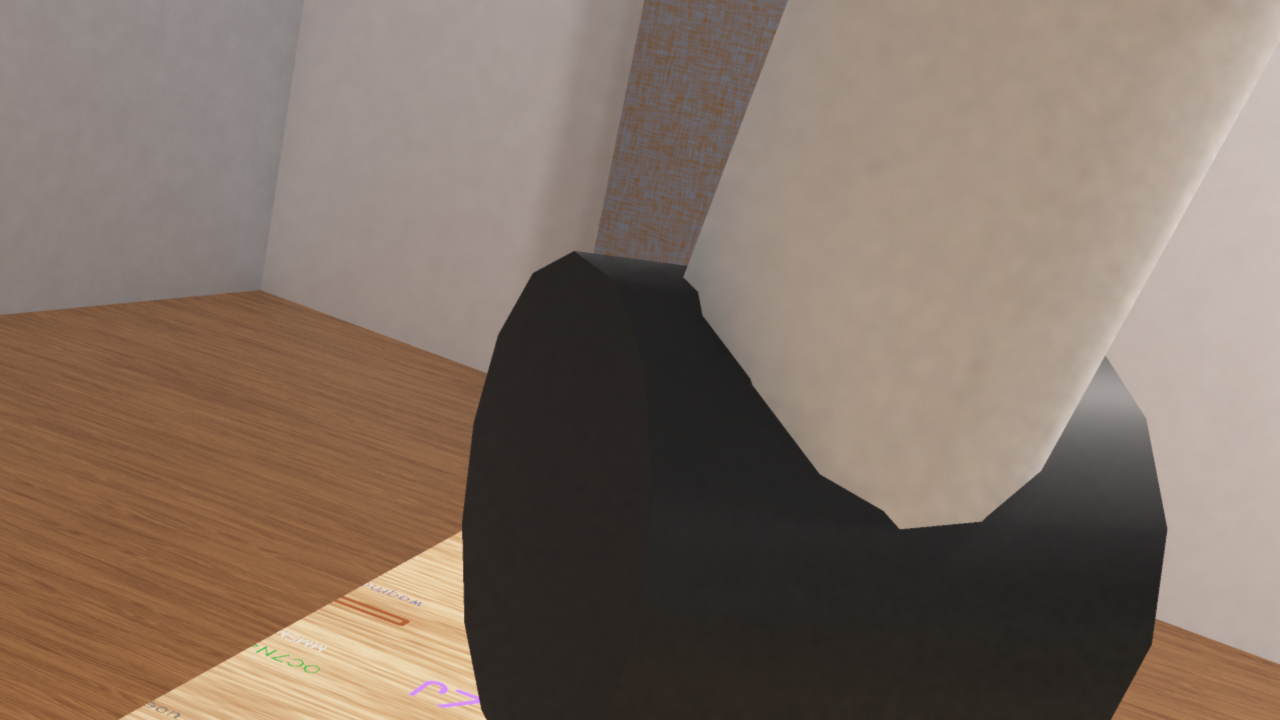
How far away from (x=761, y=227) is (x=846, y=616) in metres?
0.068

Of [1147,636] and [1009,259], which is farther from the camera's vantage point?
[1147,636]

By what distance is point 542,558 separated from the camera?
11.51 inches

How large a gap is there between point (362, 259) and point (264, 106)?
510mm

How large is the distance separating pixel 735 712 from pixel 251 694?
37.6 centimetres

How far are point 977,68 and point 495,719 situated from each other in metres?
0.160

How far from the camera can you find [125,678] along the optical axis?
2.208 metres

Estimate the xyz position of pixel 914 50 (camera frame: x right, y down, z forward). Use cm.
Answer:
(4.1, -4.6, 23.3)

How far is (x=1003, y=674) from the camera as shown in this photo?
11.21 inches

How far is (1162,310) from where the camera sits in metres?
3.291

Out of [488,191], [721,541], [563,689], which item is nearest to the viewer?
[721,541]

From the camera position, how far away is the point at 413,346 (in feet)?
14.102

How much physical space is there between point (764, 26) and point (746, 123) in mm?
3251

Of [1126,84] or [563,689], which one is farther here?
[563,689]

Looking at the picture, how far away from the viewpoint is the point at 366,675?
0.633m

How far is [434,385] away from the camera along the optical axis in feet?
13.019

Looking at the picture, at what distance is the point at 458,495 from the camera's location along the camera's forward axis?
10.557ft

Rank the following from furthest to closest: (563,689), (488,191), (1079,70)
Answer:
(488,191) > (563,689) > (1079,70)

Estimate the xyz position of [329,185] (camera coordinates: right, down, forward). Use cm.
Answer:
(-88.0, -49.4, 439.0)

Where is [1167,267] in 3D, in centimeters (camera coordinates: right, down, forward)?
(111.6, -19.6, 327.7)

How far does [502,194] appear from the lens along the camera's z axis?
4.099 meters

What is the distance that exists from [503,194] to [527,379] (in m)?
3.829

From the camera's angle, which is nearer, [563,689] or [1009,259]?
[1009,259]
